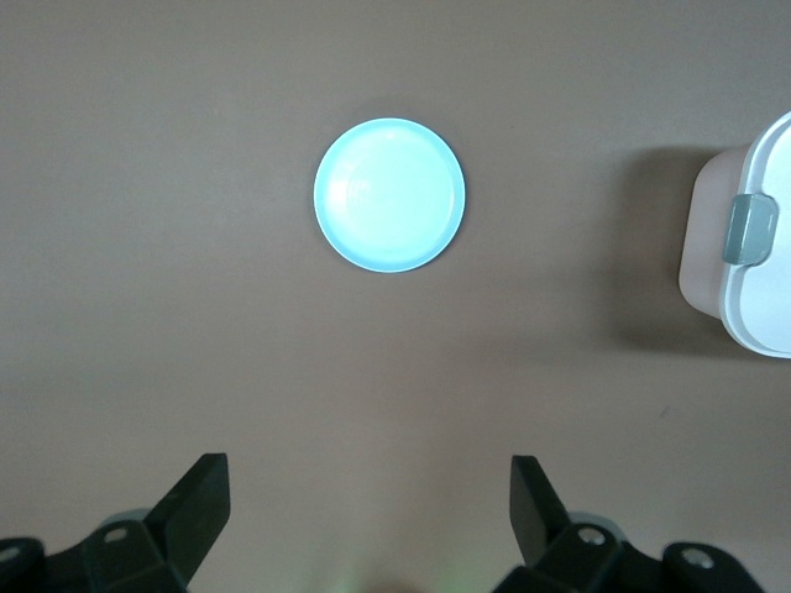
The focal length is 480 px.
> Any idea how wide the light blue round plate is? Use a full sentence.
In reality, the light blue round plate is 18.4 centimetres wide.
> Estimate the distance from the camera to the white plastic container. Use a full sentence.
From the look of it, the white plastic container is 45.1 centimetres from the camera.
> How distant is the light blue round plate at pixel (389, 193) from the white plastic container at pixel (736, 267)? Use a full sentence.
A string stretched from the white plastic container at pixel (736, 267) to the light blue round plate at pixel (389, 193) would measure 37.6 centimetres.
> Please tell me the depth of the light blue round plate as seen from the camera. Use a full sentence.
From where the picture was taken, the light blue round plate is about 59.7 centimetres away.
